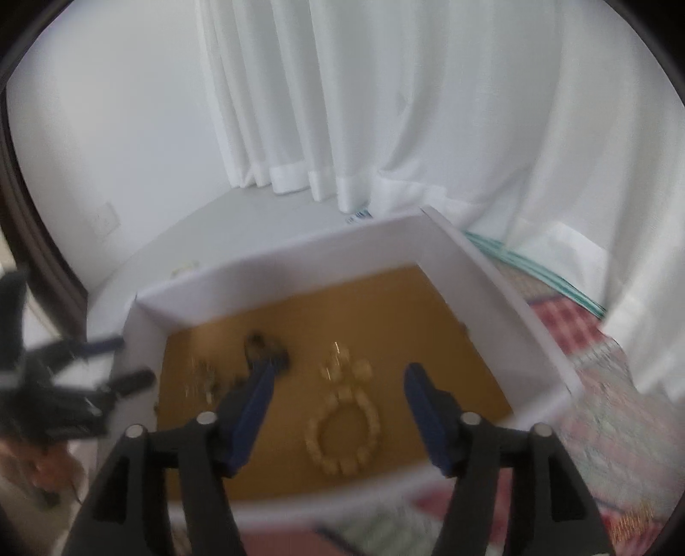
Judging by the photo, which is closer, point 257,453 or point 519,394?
point 519,394

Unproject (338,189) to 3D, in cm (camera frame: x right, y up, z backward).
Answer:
(0.0, 23.1, -54.6)

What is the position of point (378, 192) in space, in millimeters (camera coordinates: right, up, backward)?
(77, 193, -469)

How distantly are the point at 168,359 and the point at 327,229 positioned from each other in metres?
0.314

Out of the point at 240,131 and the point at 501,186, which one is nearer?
the point at 501,186

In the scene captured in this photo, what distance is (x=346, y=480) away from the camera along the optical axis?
210mm

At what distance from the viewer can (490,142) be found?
0.924ft

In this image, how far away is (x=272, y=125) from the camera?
55.9cm

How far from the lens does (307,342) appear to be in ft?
1.100

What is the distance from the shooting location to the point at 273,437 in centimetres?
25.1

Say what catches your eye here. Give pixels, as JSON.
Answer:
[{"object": "beaded bracelet", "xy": [343, 441]}]

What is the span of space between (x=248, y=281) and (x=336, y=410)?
0.211 m

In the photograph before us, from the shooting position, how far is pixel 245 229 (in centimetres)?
58.8

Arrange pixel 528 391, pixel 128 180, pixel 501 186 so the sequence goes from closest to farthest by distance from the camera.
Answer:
1. pixel 528 391
2. pixel 501 186
3. pixel 128 180

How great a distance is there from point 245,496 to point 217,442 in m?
0.223

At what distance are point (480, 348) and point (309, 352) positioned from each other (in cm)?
21.2

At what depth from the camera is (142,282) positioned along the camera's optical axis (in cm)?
52.1

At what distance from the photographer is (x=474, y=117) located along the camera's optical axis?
27.1 cm
